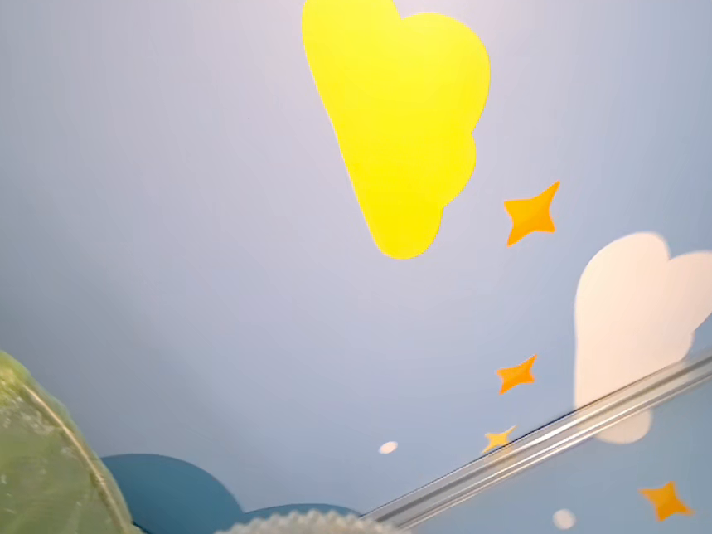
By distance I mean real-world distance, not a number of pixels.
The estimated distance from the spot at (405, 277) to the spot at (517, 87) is 0.187 m.
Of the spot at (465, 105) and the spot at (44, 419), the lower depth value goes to the spot at (44, 419).
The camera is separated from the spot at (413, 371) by 0.655 m.
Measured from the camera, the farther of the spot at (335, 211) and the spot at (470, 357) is the spot at (470, 357).
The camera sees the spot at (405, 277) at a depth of 0.556 m.
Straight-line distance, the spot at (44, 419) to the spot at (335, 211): 0.285 m.
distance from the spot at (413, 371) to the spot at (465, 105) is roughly 0.305 m
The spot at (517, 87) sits 0.469 m from the camera.
